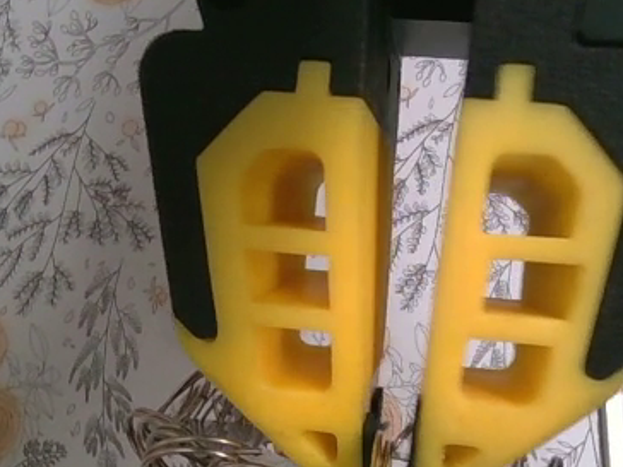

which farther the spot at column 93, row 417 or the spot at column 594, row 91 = the spot at column 93, row 417
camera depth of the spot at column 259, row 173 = 8.6 centimeters
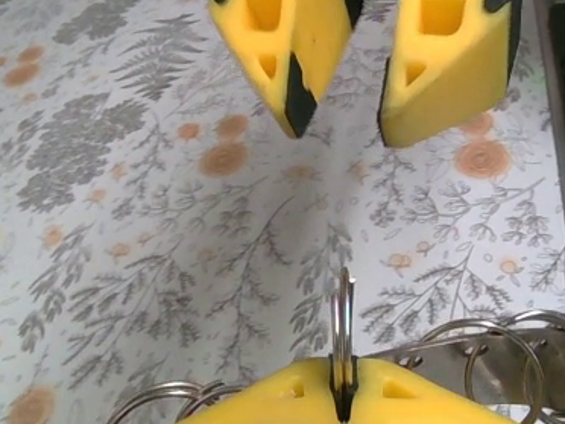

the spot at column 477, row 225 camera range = 38.2 centimeters
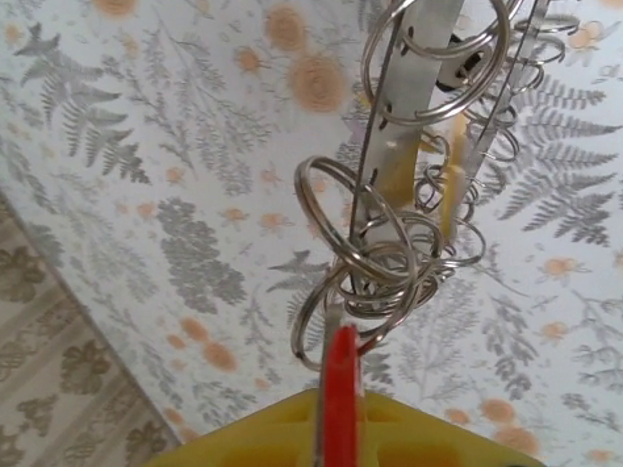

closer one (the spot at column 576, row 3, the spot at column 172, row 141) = the spot at column 576, row 3
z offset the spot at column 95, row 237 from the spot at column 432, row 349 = 9.4 centimeters
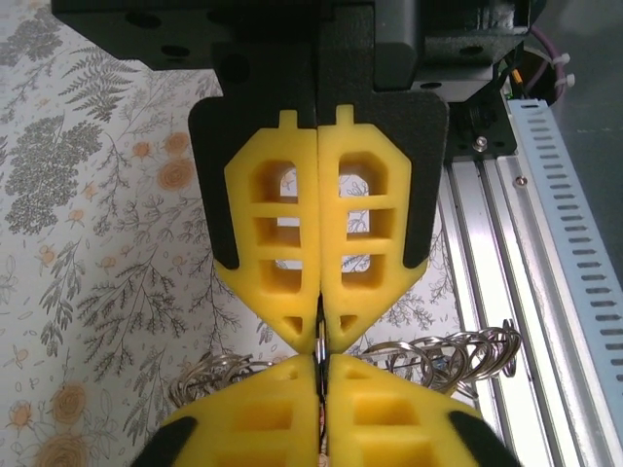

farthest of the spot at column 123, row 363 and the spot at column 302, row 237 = the spot at column 123, row 363
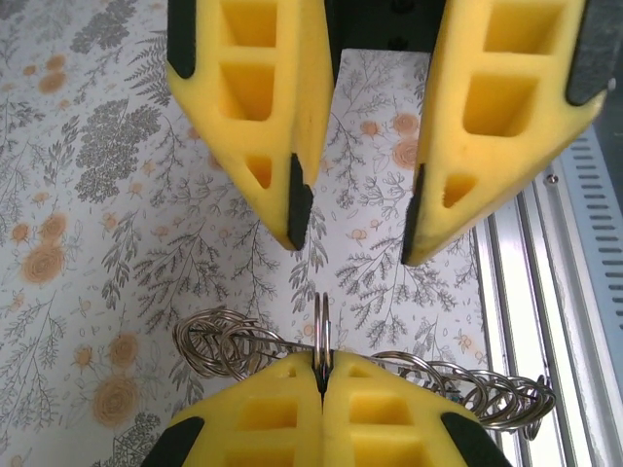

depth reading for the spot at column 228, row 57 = 6.9 centimeters
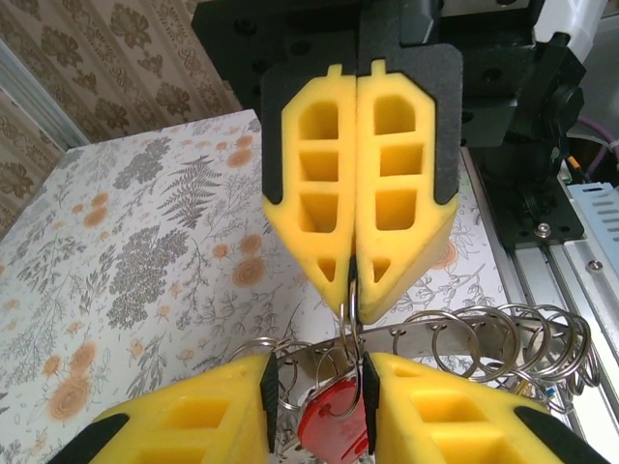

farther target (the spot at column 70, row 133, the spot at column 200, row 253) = the spot at column 70, row 133
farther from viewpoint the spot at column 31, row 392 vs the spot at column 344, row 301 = the spot at column 31, row 392
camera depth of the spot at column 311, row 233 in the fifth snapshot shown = 36.9 centimeters
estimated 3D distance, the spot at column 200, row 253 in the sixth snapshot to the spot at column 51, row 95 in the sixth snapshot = 53.5 centimeters
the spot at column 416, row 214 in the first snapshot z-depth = 34.2 centimeters
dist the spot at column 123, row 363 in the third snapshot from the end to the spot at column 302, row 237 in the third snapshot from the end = 29.1 centimeters
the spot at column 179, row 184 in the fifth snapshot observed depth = 41.5 centimeters
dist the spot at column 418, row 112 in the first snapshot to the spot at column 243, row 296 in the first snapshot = 28.5 centimeters
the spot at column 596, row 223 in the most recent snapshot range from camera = 35.3 centimeters
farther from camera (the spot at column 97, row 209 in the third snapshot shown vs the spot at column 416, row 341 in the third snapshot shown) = the spot at column 97, row 209 in the third snapshot shown
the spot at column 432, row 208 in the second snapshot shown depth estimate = 40.1 centimeters
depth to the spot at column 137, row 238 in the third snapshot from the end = 35.8 centimeters
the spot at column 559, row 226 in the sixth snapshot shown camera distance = 35.3 centimeters
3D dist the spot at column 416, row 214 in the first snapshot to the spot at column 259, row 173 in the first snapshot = 26.4 centimeters
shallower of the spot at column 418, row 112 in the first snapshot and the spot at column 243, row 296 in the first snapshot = the spot at column 243, row 296 in the first snapshot
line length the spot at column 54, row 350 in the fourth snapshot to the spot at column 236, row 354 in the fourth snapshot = 16.0 centimeters
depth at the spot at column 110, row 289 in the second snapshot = 42.0 centimeters
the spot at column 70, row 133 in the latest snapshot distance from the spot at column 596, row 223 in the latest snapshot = 89.6 centimeters
